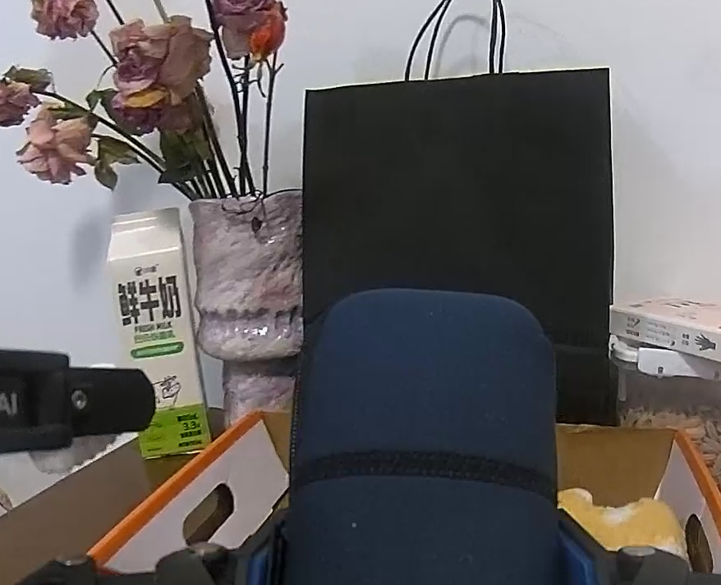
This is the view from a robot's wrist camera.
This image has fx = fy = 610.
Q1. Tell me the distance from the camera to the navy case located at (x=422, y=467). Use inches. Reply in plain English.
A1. 4.6 inches, roughly.

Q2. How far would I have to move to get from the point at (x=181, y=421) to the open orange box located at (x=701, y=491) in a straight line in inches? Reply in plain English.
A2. 17.8 inches

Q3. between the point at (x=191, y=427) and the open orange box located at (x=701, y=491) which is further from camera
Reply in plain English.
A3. Farther: the point at (x=191, y=427)

